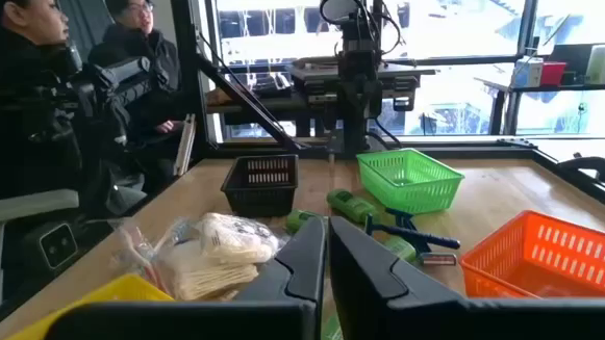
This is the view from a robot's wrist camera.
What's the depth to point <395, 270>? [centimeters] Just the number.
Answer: 6.8
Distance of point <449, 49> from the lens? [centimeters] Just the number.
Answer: 330.8
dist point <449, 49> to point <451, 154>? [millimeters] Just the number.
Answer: 3044
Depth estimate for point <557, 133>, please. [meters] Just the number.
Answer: 3.329
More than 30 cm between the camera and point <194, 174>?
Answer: yes
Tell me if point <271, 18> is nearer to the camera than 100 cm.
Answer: no
